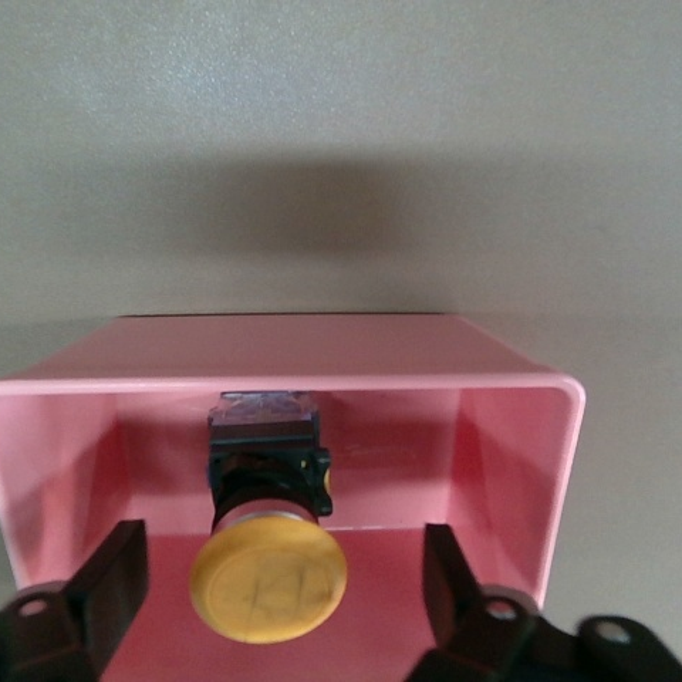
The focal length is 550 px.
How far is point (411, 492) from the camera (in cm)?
22.0
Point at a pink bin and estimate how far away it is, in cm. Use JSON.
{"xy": [446, 429], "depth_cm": 21.1}
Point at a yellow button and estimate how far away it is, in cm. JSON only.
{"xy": [267, 576], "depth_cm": 13.0}
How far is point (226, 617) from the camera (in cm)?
13.3
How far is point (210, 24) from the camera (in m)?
0.160
